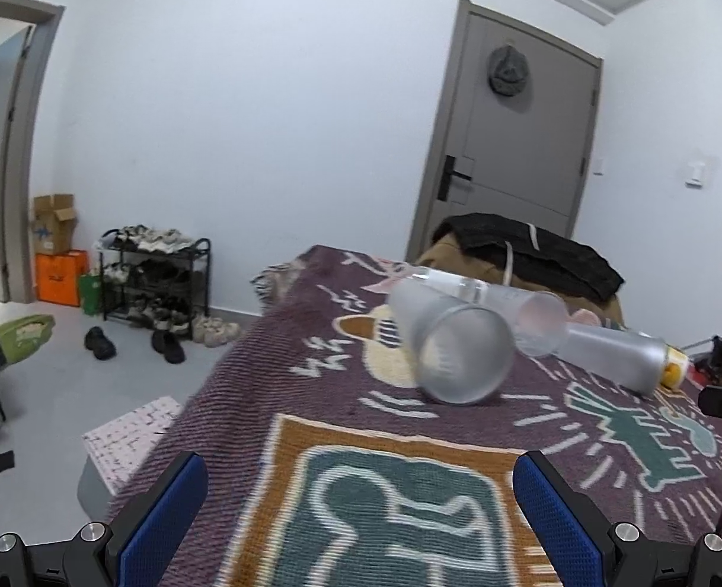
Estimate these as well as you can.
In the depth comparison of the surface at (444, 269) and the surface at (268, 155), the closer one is the surface at (444, 269).
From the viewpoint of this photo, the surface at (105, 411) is 3.6 ft away.
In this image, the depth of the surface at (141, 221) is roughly 5.9 ft.
